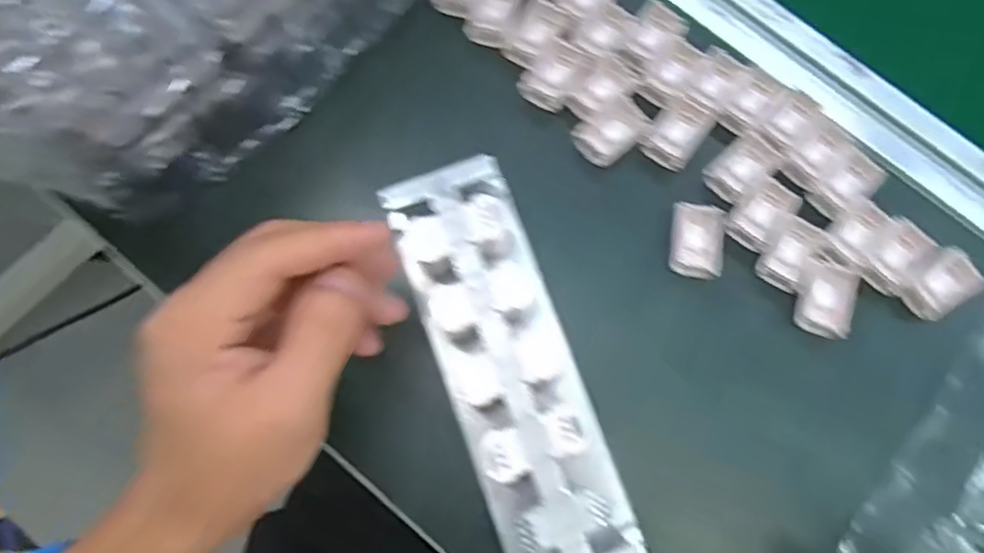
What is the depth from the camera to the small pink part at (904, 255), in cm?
33.6
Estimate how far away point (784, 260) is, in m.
0.34
